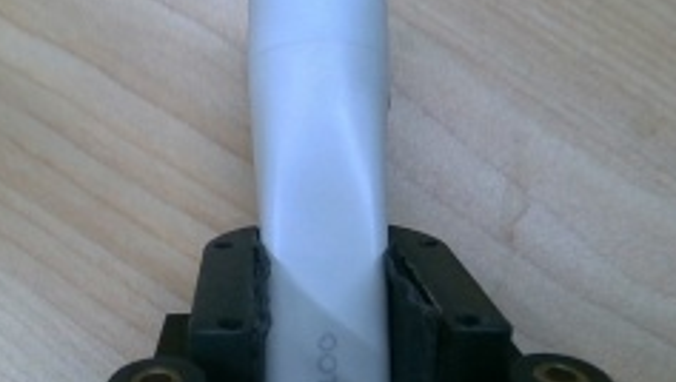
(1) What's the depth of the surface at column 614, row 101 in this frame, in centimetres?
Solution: 13.2cm
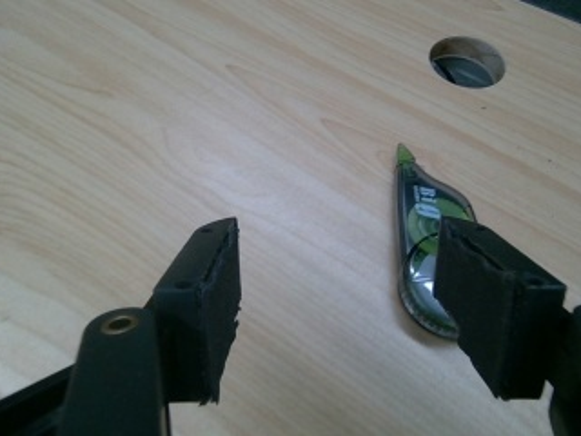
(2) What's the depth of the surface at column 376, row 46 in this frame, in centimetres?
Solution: 26.6cm
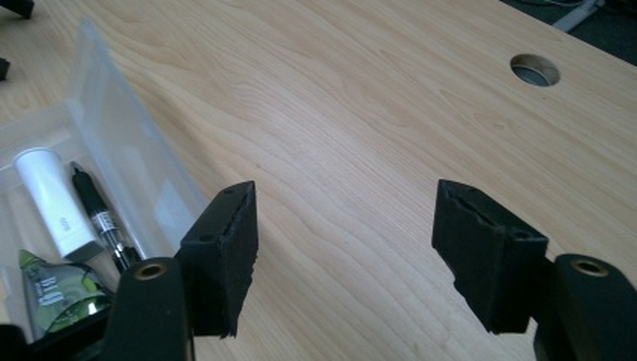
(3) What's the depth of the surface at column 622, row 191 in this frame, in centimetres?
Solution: 26.0cm
